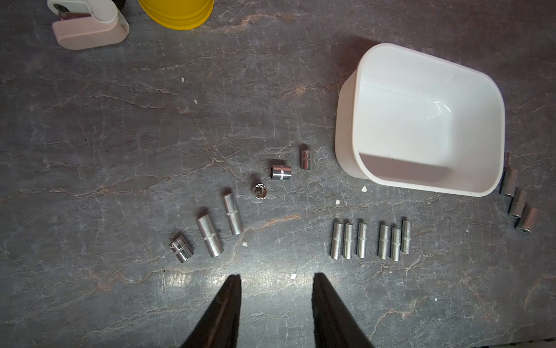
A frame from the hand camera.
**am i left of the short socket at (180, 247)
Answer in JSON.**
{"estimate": false}

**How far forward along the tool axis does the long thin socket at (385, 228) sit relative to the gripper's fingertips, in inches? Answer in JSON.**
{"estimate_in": 6.5}

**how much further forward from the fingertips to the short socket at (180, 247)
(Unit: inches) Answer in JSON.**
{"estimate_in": 4.0}

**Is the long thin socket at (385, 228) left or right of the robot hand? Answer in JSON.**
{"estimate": "right"}

